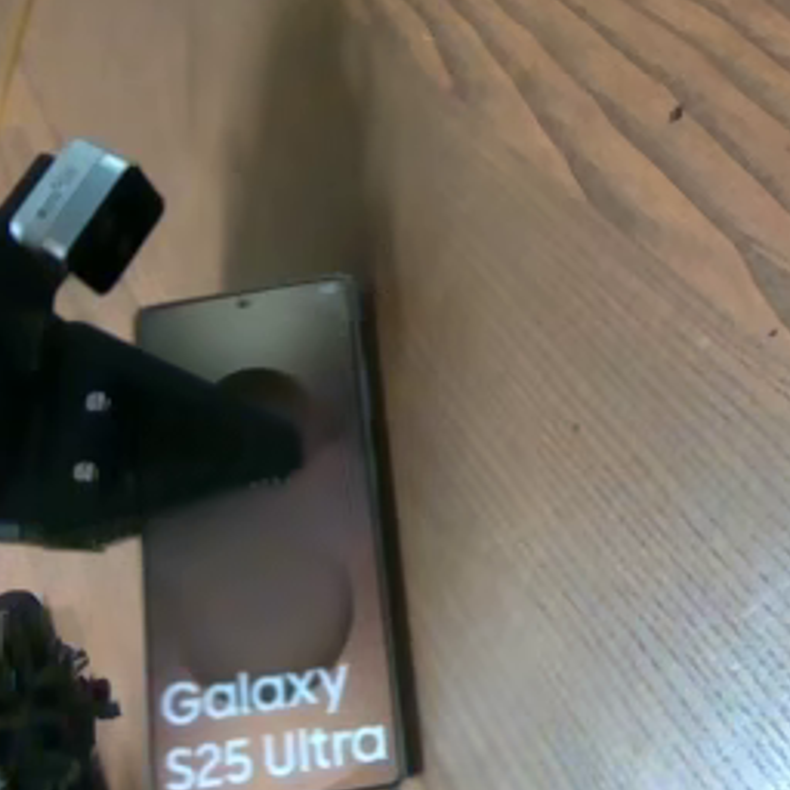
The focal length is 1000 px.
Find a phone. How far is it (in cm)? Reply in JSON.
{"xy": [273, 634], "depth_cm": 30.7}
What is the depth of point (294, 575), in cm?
31.2
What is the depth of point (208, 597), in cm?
31.2
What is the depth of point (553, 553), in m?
0.265
